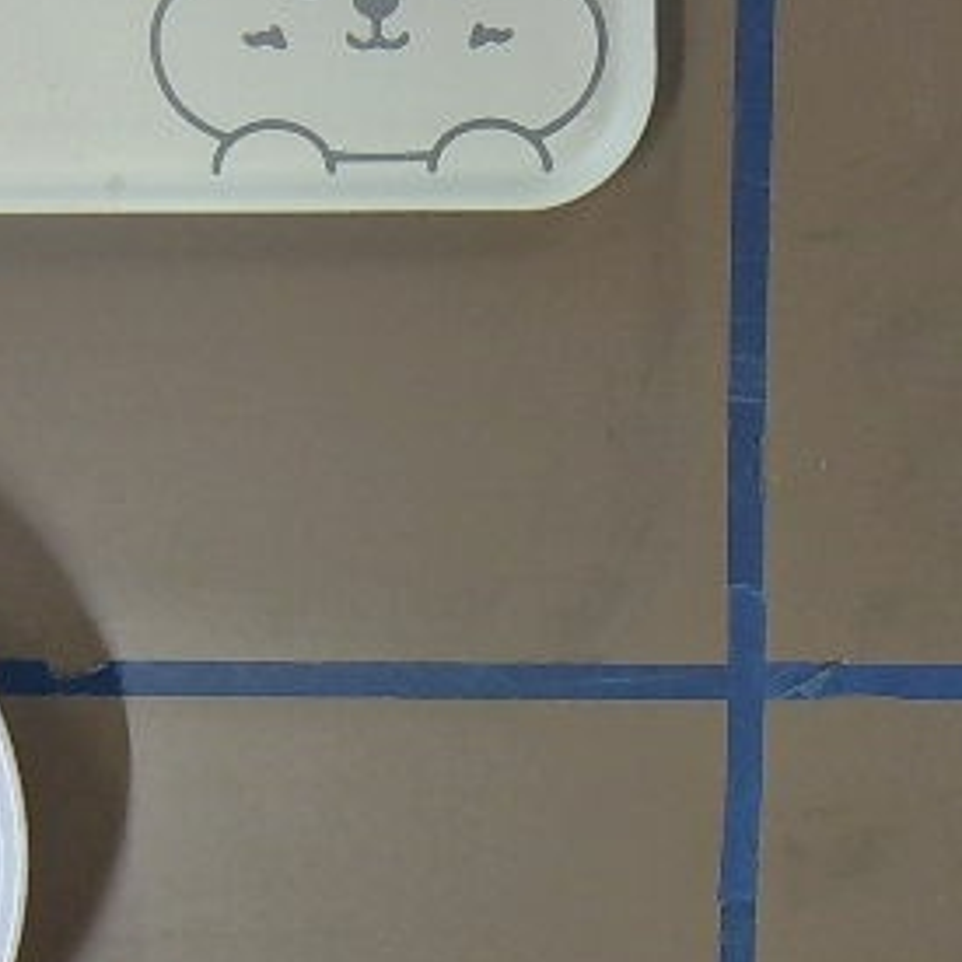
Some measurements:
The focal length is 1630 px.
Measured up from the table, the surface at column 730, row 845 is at 0 cm.
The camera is 43 cm above the table.
